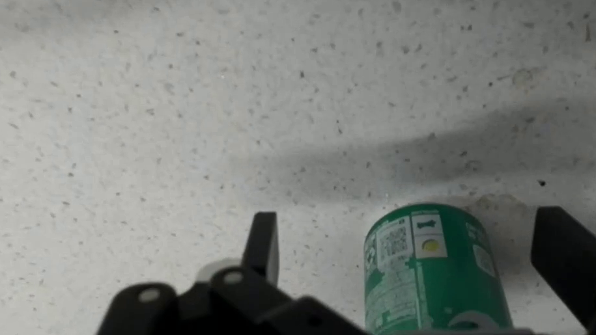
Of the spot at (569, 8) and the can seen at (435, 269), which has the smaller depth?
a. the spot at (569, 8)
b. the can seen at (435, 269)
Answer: a
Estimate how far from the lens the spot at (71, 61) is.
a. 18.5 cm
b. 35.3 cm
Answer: a
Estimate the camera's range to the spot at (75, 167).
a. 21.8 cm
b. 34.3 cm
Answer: a
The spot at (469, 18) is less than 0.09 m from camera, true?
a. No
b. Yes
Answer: a
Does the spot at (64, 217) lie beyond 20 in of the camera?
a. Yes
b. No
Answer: b
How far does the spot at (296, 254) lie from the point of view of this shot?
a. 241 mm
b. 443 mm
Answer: a
